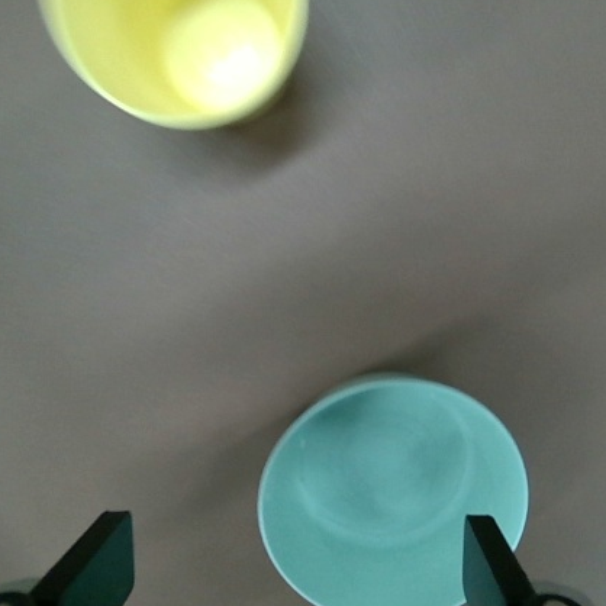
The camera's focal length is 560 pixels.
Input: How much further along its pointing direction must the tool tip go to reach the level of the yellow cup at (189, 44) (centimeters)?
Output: 9.1 cm
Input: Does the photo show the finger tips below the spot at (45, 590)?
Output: no
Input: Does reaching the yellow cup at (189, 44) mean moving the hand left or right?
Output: left
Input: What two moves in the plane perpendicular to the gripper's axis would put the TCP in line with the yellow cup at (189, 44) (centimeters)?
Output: 5.3 cm left / 17.0 cm up
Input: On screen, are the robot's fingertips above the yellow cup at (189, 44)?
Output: no
